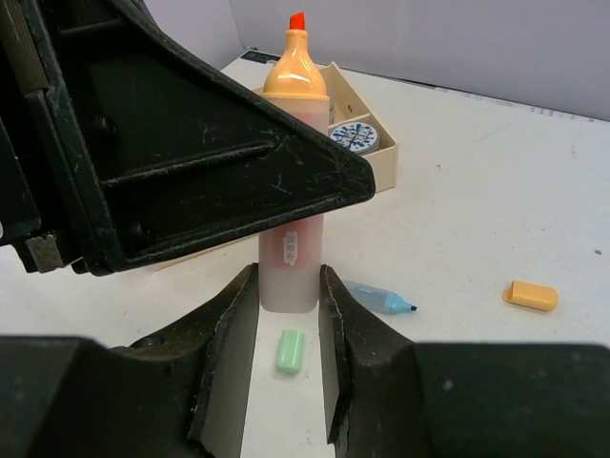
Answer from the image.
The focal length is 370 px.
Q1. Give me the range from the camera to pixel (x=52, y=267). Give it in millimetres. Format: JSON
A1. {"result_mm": 91}

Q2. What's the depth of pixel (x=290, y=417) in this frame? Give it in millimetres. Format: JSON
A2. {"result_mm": 342}

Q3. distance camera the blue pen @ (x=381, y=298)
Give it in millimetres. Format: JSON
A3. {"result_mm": 389}

